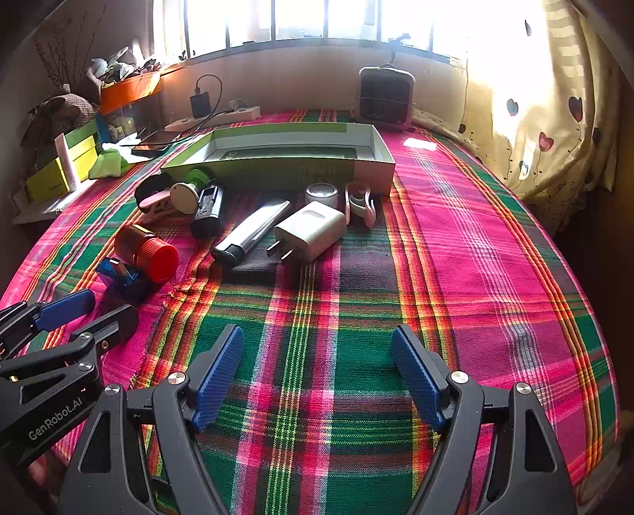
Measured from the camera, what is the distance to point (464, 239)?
0.591 ft

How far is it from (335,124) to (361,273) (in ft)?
0.831

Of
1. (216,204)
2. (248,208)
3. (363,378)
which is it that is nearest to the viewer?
(363,378)

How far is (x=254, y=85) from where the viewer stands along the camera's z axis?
526 millimetres

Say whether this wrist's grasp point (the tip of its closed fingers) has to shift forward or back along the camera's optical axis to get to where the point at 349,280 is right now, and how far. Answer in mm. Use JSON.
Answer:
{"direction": "forward", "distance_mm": 19}

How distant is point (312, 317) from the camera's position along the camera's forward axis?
0.435ft

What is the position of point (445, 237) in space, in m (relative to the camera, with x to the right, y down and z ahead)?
(0.109, -0.023, 0.181)

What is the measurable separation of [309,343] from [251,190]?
0.168 meters

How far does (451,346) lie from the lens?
4.53 inches

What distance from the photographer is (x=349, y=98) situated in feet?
1.758

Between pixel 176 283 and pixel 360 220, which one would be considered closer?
pixel 176 283

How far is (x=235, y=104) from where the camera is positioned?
50.3 cm

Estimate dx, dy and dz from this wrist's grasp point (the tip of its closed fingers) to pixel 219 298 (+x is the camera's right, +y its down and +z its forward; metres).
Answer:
(-0.060, -0.017, 0.012)

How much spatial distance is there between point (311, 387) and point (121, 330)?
0.116 metres

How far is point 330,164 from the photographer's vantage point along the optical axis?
0.671ft

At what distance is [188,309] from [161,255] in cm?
4.1

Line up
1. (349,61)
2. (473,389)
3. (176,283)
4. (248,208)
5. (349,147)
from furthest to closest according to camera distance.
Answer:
(349,61) → (349,147) → (248,208) → (176,283) → (473,389)

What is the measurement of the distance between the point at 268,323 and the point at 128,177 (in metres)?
0.392

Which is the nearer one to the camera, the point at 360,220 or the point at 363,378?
the point at 363,378

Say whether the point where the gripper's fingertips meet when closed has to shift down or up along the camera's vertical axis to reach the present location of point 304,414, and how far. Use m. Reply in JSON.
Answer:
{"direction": "down", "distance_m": 0.030}

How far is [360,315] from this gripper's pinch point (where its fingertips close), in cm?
2.6

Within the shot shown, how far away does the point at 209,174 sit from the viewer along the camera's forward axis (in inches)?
8.47

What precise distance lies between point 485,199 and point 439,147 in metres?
0.190

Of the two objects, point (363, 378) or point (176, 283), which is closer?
point (363, 378)

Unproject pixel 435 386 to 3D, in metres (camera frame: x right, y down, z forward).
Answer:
(0.040, 0.040, 0.067)

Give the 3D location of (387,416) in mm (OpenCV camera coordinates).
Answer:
(33, 69, 92)

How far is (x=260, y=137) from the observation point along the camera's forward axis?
1.041 ft
